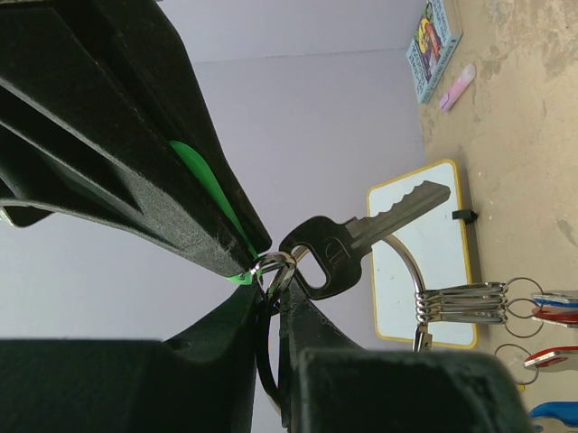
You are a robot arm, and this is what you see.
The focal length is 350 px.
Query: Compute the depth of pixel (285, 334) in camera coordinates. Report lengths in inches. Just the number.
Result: 3.3
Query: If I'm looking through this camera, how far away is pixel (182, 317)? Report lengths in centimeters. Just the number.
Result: 71.2
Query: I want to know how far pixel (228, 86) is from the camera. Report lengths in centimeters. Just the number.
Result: 87.3
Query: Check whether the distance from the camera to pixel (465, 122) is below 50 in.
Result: yes
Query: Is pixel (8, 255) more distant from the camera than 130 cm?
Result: no
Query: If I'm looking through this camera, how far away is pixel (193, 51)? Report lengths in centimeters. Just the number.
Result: 87.8
